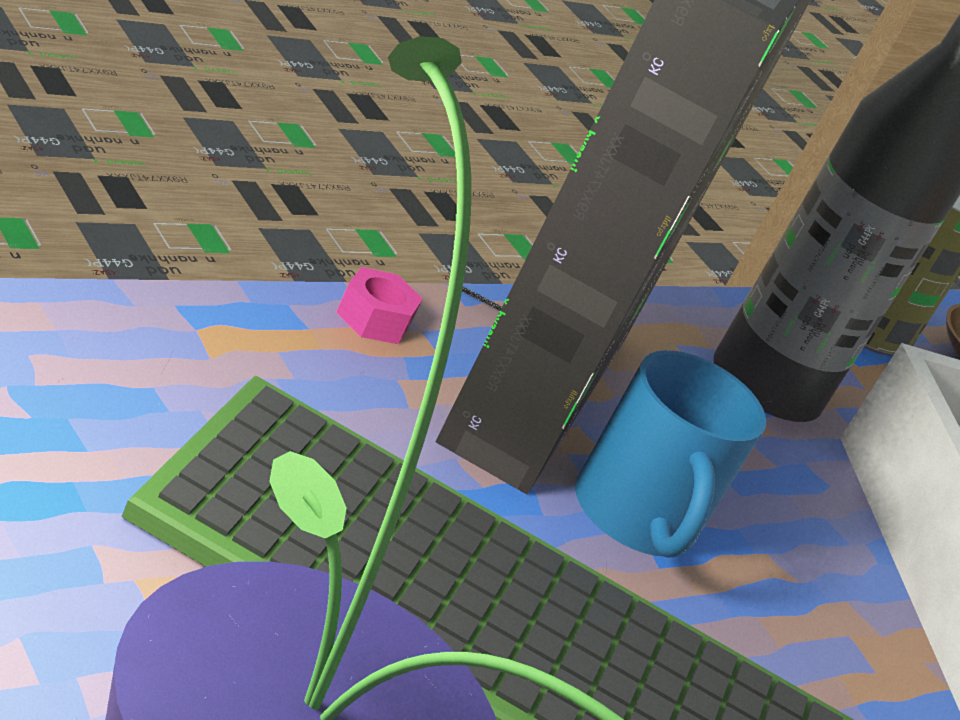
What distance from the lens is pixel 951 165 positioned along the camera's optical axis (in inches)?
40.27

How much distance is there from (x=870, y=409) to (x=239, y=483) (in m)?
0.434

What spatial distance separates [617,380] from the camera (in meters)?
1.075

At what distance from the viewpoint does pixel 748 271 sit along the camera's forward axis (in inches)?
102.80

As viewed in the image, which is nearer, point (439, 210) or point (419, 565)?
point (419, 565)

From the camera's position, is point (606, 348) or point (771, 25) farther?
point (606, 348)

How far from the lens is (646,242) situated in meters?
0.866

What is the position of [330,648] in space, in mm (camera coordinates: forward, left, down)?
(583, 47, 91)

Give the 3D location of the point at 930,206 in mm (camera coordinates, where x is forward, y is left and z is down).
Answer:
(1037, -253, -86)

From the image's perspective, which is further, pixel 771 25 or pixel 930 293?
pixel 930 293

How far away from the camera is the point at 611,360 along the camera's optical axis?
42.39 inches

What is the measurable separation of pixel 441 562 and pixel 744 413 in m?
0.201

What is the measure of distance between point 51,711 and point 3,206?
199.4 cm

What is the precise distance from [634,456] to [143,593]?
0.883ft

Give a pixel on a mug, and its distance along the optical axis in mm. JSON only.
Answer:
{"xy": [667, 456], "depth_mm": 916}

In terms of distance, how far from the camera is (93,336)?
2.980 ft

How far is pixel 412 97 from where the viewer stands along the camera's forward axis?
3417 millimetres

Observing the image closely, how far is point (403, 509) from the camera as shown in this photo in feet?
2.847

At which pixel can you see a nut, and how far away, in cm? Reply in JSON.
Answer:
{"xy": [379, 305], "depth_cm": 99.7}
